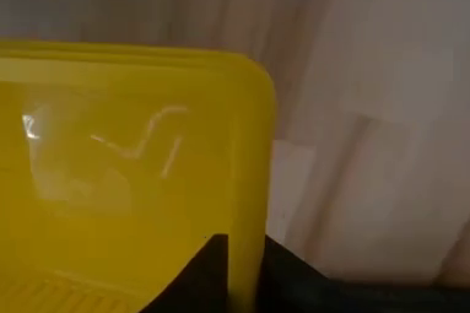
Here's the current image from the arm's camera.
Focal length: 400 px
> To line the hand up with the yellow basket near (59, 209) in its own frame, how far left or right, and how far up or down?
Go 0.085 meters left and 0.023 meters down.
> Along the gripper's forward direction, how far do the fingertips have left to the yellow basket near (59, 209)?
The yellow basket near (59, 209): 0.086 meters.
